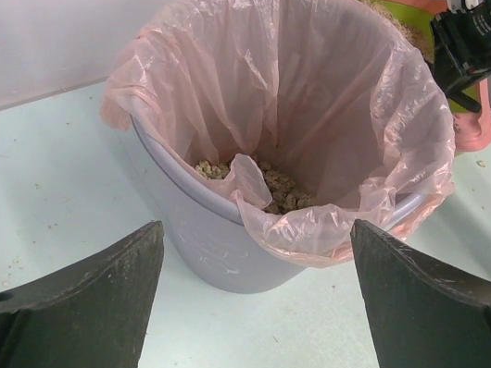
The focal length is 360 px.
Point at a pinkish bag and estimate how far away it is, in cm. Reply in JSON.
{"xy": [268, 71], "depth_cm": 35.4}
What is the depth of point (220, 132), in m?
0.426
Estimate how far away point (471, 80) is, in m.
0.518
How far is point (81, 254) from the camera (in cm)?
43.5
